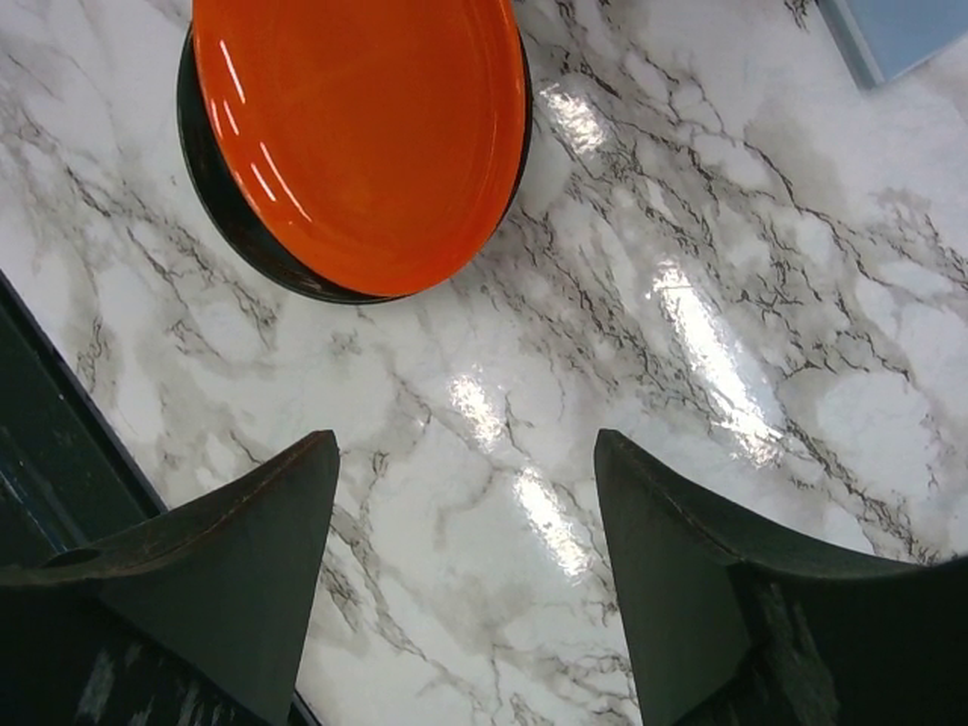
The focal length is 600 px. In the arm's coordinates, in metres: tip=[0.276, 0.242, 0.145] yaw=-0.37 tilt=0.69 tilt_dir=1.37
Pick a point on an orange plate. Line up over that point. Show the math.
Orange plate: at (363, 127)
Spot straight below the gripper: (512, 354)
Offset right in the picture ≈ -0.055 m
Offset up in the picture ≈ 0.095 m
Picture right, in the arm's axes = (cos(yaw), sin(yaw)) = (cos(-0.37), sin(-0.37)) = (0.932, -0.362)
Picture up, in the arm's axes = (-sin(yaw), cos(yaw)) = (0.362, 0.932)
Move = offset right · picture right + offset up · picture up = -0.055 · (0.932, -0.362) + 0.095 · (0.362, 0.932) = (-0.017, 0.108) m
Target = tip + move = (0.276, 0.242) + (-0.017, 0.108) = (0.259, 0.350) m
Distance to move = √((-0.017)² + 0.108²) = 0.109 m
Lined up to begin with (within 0.02 m)? 0.109 ≥ 0.02, so no
